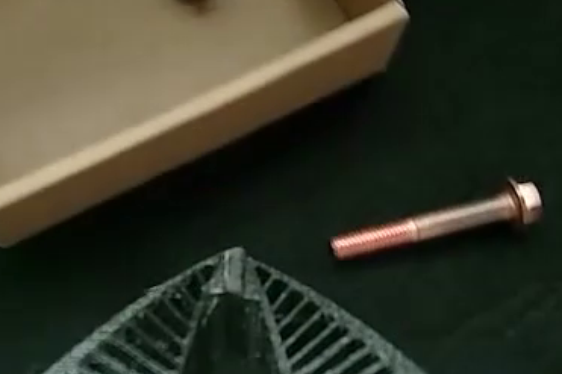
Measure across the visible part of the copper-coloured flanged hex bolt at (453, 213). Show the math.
Real span ≈ 6.3 cm
Edges: (341, 235), (539, 198)
Span in pixels = sqrt((539 - 341)^2 + (235 - 198)^2) = 201 px
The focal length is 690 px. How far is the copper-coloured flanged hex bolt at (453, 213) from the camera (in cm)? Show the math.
Distance from the camera = focal length * real span / span in pixels = 690 * 6.3 / 201 = 21.6 cm
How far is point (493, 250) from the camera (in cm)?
22.6
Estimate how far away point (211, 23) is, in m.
0.236
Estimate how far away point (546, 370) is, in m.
0.214
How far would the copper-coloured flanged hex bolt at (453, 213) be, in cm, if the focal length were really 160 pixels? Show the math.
Distance from the camera = focal length * real span / span in pixels = 160 * 6.3 / 201 = 5.0 cm
